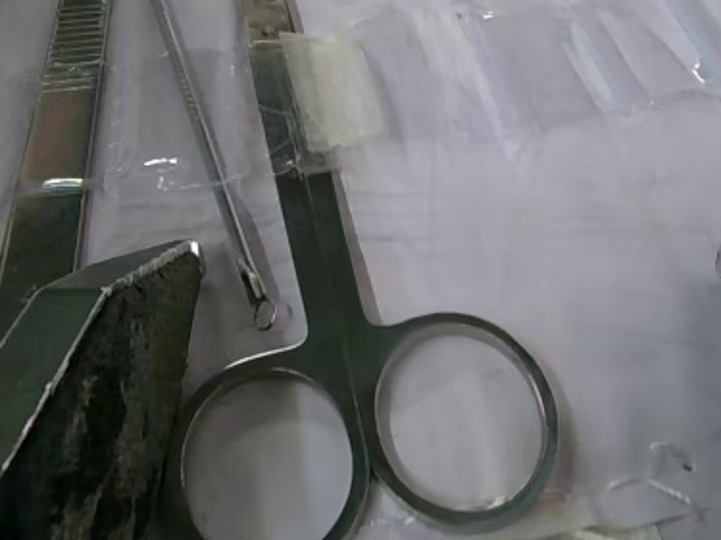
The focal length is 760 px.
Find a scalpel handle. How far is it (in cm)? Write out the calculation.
Pixel: (54, 160)
Endpoints: (31, 124), (93, 139)
Apparent span = sqrt((93 - 31)^2 + (139 - 124)^2) = 64 px
Actual span ≈ 1.0 cm
Depth = focal length * actual span / apparent span = 760 * 1.0 / 64 = 11.9 cm
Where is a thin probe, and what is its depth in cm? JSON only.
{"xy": [198, 145], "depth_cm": 11.7}
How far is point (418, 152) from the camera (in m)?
0.118
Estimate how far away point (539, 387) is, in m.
0.095
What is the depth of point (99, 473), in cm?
6.6
